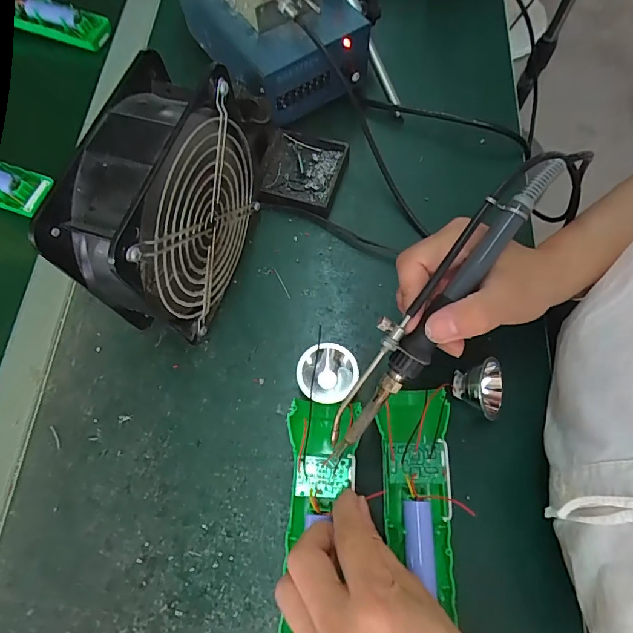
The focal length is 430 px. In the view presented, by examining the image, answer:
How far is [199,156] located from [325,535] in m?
0.233

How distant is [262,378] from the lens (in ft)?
1.086

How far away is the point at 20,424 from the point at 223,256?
0.195m

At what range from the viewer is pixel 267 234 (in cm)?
37.4

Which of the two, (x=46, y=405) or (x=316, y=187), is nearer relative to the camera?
(x=46, y=405)

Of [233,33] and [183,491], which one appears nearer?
[183,491]

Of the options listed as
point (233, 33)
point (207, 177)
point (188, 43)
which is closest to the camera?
point (207, 177)

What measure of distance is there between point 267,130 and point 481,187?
9.55 inches

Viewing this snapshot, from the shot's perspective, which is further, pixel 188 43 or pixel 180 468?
pixel 188 43

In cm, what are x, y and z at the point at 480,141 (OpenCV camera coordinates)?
(15.5, -16.4, 40.1)

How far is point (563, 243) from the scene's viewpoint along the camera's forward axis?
11.04 inches

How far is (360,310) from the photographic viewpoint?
1.154 ft

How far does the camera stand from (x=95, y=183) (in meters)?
0.223

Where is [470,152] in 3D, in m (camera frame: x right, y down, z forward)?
(0.150, -0.160, 0.416)

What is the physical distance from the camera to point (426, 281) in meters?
0.247

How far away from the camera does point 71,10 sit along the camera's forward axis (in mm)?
395

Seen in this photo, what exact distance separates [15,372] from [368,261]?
0.958 feet

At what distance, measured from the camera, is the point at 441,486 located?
11.08 inches

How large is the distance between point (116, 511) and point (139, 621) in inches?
2.75

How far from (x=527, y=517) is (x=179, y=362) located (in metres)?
0.276

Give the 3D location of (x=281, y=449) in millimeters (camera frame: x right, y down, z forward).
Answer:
(-26, 98, 314)

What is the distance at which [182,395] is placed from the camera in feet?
1.072

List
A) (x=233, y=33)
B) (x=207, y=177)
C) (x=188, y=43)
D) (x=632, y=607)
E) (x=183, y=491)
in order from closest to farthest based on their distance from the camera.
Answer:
(x=632, y=607)
(x=207, y=177)
(x=183, y=491)
(x=233, y=33)
(x=188, y=43)
